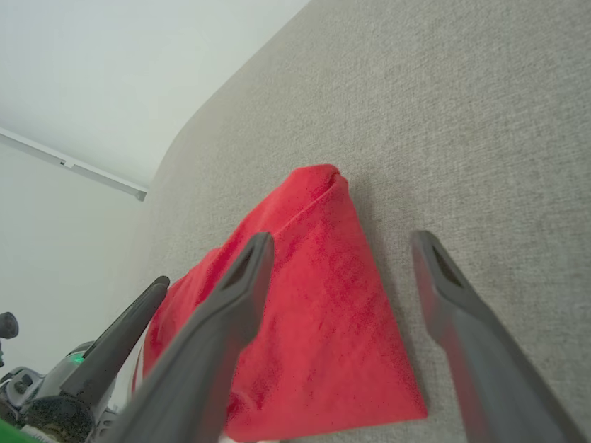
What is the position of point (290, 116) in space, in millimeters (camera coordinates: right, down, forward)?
(-3, -85, 284)

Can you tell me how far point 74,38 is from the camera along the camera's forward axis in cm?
74.4

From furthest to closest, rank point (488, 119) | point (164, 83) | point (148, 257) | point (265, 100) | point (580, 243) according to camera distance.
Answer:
point (164, 83), point (148, 257), point (265, 100), point (488, 119), point (580, 243)

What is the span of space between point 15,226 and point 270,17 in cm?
99.4

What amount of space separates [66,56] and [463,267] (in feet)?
3.123

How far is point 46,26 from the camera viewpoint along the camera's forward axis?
0.729 m

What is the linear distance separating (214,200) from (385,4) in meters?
0.231

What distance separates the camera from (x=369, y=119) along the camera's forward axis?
20.1 centimetres

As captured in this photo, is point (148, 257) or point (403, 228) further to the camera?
point (148, 257)

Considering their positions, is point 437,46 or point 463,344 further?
point 437,46

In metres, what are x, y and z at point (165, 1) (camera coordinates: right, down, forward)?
(-0.228, -0.387, 0.620)

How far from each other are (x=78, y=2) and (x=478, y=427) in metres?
0.868

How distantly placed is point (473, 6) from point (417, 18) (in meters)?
0.039

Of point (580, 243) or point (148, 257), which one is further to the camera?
point (148, 257)

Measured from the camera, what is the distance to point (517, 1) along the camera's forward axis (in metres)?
0.145

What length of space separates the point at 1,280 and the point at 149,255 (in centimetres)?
81.9

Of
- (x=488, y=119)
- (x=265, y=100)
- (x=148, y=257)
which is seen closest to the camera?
(x=488, y=119)

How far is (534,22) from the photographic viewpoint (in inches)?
5.31

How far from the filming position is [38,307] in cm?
106.2

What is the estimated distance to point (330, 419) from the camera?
15.1cm

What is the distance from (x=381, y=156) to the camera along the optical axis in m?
0.184

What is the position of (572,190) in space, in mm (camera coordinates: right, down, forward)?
(94, -11, 109)

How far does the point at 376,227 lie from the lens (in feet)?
0.576
